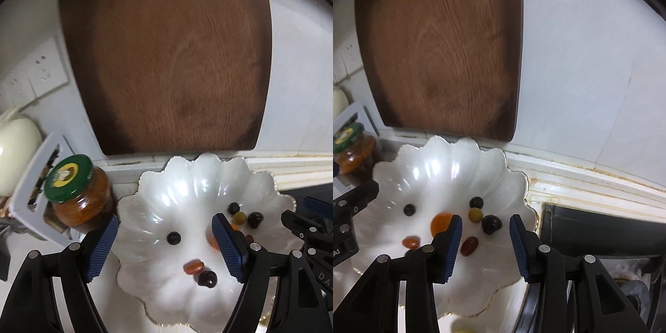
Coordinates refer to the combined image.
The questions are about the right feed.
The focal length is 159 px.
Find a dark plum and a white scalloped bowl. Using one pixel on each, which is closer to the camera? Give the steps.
Dark plum: at (491, 224), depth ≈ 21.3 cm
White scalloped bowl: at (437, 164), depth ≈ 28.6 cm
Comparison: 21.3 < 28.6
Closer: dark plum
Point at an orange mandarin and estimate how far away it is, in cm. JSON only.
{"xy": [441, 223], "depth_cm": 20.4}
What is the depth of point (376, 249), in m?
0.188
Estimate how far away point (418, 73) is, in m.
0.171
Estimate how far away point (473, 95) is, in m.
0.179
